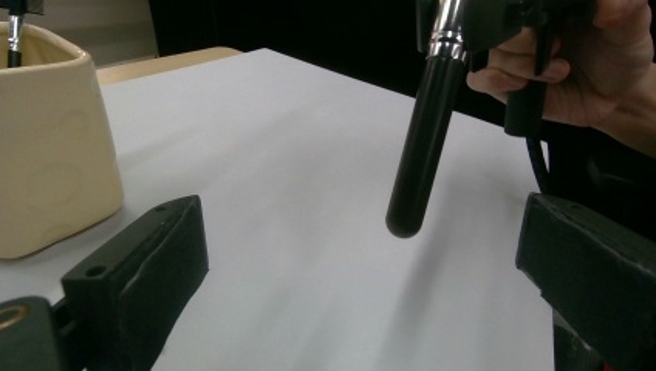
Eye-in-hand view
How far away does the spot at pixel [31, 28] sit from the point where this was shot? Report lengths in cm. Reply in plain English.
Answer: Seen from the camera, the spot at pixel [31, 28] lies at a depth of 20.0 centimetres.
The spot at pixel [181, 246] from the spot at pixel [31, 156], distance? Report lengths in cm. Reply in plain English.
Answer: Measured point to point, the spot at pixel [181, 246] and the spot at pixel [31, 156] are 15.0 centimetres apart.
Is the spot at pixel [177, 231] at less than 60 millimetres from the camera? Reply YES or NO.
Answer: NO
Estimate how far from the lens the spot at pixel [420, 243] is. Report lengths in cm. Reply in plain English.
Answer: In camera coordinates, the spot at pixel [420, 243] has a depth of 26.6 centimetres.
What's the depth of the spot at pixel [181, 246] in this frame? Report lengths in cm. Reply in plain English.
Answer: Measured from the camera, the spot at pixel [181, 246] is 7.9 centimetres away.
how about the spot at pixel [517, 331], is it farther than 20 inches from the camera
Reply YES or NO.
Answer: NO
